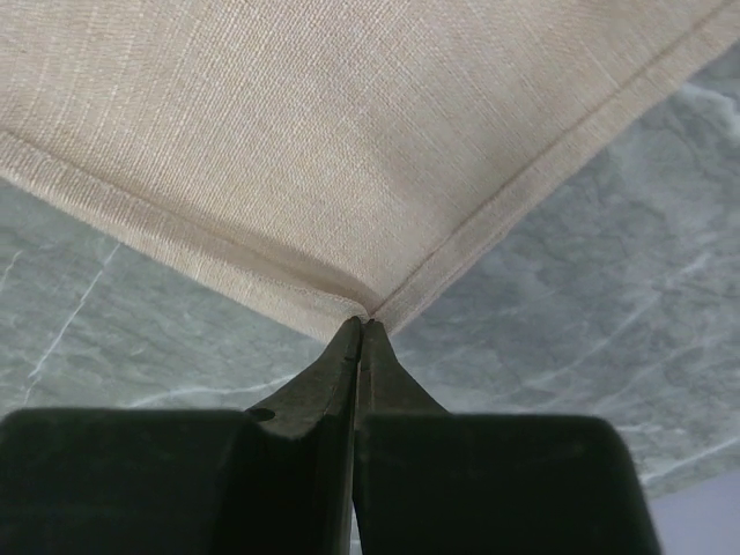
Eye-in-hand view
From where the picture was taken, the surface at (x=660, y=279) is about 16.3 cm away.
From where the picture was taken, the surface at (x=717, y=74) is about 11.8 cm away.
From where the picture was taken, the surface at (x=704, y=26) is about 11.1 cm away.
